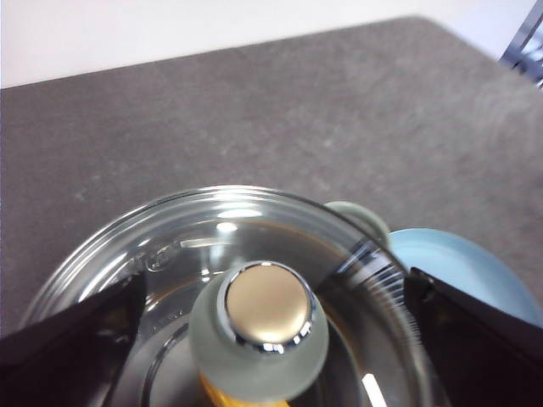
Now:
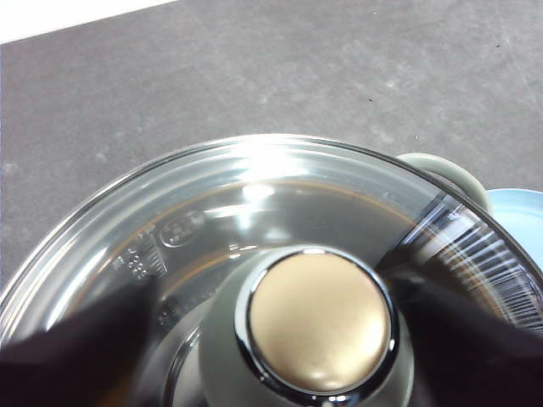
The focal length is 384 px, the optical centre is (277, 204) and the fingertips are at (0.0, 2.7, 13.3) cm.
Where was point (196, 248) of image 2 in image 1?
[172, 272]
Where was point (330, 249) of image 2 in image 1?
[277, 263]
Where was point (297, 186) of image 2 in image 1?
[254, 224]
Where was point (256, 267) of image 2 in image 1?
[231, 272]
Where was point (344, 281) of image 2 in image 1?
[284, 282]
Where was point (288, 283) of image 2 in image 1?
[251, 281]
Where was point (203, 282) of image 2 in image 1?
[177, 302]
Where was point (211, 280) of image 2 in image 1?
[184, 300]
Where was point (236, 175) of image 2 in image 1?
[208, 215]
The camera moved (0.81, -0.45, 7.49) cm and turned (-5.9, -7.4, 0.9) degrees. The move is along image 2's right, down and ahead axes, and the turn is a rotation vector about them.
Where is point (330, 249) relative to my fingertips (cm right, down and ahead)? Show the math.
In image 1: (277, 263)
Lens distortion: small
Corrected for the turn = (277, 263) rotated by (5.9, 7.4, -0.9) degrees = (327, 223)
Shift in y = 223 − 249 = -26 px
Pixels from centre = 223 − 204 = 19 px
Depth = (focal length × move down − pixels from centre × move ahead) ÷ shift = (384 × (-0.45) − 19 × 7.49) ÷ (-26) = (-172.8 − 142.31) ÷ (-26) = -315.11 ÷ (-26) = 12.1 cm
Right of the camera = (x − centre x) × depth ÷ focal length = (330 − 277) × 12.1 ÷ 384 = 1.7 cm
Down from the camera = (y − centre y) × depth ÷ focal length = (249 − 204) × 12.1 ÷ 384 = 1.4 cm
From the fingertips = (right, down, depth) − fingertips = (1.7, 1.4, 12.1) − (0.0, 2.7, 13.3) = (1.7, -1.3, -1.2) cm
Between the fingers? maybe
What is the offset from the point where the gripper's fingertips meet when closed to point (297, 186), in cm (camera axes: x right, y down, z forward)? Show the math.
In image 1: (254, 224)
Lens distortion: small
Corrected for the turn = (254, 224) rotated by (5.9, 7.4, -0.9) degrees = (304, 184)
Shift in x = 304 − 297 = 7 px, too small to triangulate
Depth ≈ 21.3 cm
Right of the camera = (x − centre x) × depth ÷ focal length = (297 − 277) × 21.3 ÷ 384 = 1.1 cm
Down from the camera = (y − centre y) × depth ÷ focal length = (186 − 204) × 21.3 ÷ 384 = -1.0 cm
From the fingertips = (right, down, depth) − fingertips = (1.1, -1.0, 21.3) − (0.0, 2.7, 13.3) = (1.1, -3.7, 8.0) cm
Between the fingers? no
